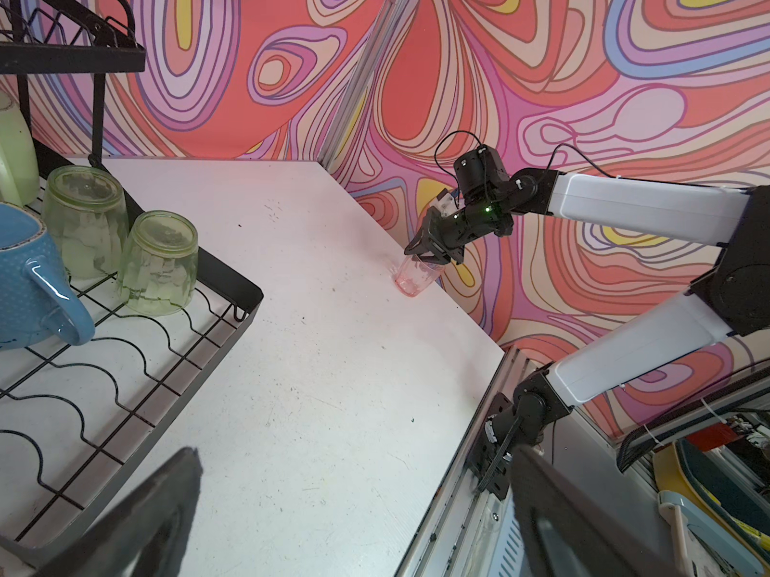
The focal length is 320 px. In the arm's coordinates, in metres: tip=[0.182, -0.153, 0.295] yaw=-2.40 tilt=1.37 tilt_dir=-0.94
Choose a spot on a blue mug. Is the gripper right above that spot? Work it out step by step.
Blue mug: pixel (7, 299)
Where the gripper would land: below the picture
Error right in the picture ≈ -0.210 m
Error up in the picture ≈ 0.156 m
Picture right, in the arm's axes = (cos(yaw), sin(yaw)) = (cos(-2.40), sin(-2.40)) = (-0.737, -0.675)
Picture up, in the arm's axes = (-sin(yaw), cos(yaw)) = (0.675, -0.737)
Move = error right × picture right + error up × picture up = -0.210 × (-0.737, -0.675) + 0.156 × (0.675, -0.737) = (0.260, 0.027) m
Goal = tip + move = (0.182, -0.153) + (0.260, 0.027) = (0.442, -0.126) m
Distance to move = √(0.260² + 0.027²) = 0.261 m
Lined up (within 0.02 m)? 0.261 ≥ 0.02, so no
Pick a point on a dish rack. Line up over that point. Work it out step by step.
Dish rack: pixel (23, 431)
Where the gripper would land: below the picture
Error right in the picture ≈ -0.165 m
Error up in the picture ≈ 0.094 m
Picture right, in the arm's axes = (cos(yaw), sin(yaw)) = (cos(-2.40), sin(-2.40)) = (-0.737, -0.675)
Picture up, in the arm's axes = (-sin(yaw), cos(yaw)) = (0.675, -0.737)
Move = error right × picture right + error up × picture up = -0.165 × (-0.737, -0.675) + 0.094 × (0.675, -0.737) = (0.185, 0.042) m
Goal = tip + move = (0.182, -0.153) + (0.185, 0.042) = (0.367, -0.111) m
Distance to move = √(0.185² + 0.042²) = 0.190 m
Lined up before moving (within 0.02 m)? 0.190 ≥ 0.02, so no
